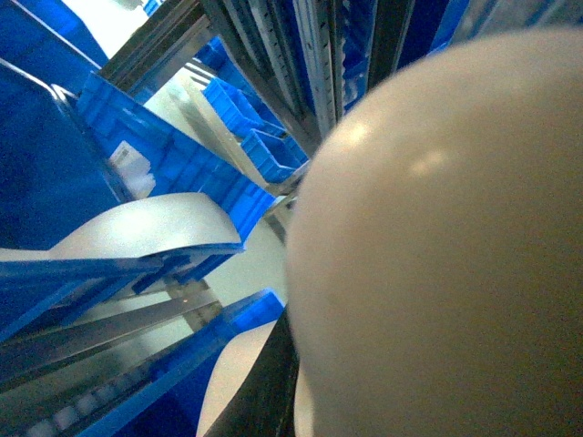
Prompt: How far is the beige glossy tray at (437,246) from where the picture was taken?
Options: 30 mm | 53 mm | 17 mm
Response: 53 mm

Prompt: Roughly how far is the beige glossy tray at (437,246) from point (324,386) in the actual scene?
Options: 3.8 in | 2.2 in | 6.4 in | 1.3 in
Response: 1.3 in

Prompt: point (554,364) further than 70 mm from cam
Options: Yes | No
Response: No

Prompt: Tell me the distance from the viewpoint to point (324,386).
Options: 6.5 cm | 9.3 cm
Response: 6.5 cm

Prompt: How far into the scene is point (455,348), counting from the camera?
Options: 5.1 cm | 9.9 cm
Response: 5.1 cm

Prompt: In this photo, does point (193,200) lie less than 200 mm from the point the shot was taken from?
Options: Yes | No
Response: No

